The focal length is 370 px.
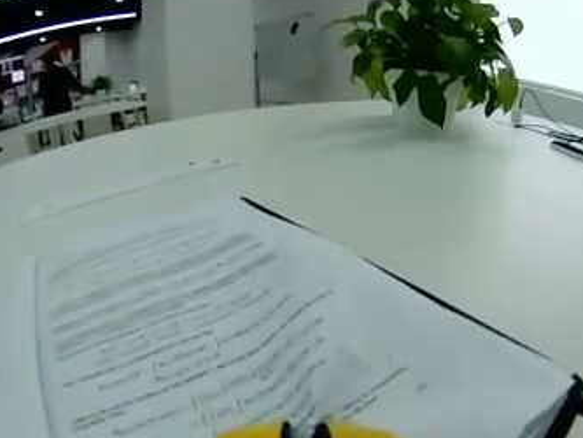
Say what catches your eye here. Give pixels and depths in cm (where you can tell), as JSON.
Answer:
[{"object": "potted plant", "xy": [433, 46]}, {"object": "printed page", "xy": [198, 328], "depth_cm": 16.4}]

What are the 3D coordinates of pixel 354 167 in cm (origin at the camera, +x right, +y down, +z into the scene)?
(7.8, -6.5, 45.2)

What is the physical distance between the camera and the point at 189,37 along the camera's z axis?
8.034 feet

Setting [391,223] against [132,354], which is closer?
[132,354]

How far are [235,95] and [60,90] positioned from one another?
7.870 feet

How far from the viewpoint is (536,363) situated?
0.415ft

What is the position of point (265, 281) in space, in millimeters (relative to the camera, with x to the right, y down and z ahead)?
(-14, 34, 199)

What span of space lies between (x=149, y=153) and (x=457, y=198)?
0.49 meters

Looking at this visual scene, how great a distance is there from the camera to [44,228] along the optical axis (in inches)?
12.47

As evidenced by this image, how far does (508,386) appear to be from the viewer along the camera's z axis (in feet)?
0.39

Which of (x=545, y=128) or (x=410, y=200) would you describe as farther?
(x=545, y=128)

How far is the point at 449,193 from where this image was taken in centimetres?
36.1

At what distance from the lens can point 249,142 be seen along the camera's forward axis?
613 mm

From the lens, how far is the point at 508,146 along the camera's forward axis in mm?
638

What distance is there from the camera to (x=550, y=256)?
23.6 cm

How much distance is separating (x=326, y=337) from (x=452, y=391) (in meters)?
0.06

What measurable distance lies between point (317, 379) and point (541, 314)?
14.2cm

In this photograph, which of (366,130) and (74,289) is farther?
(366,130)
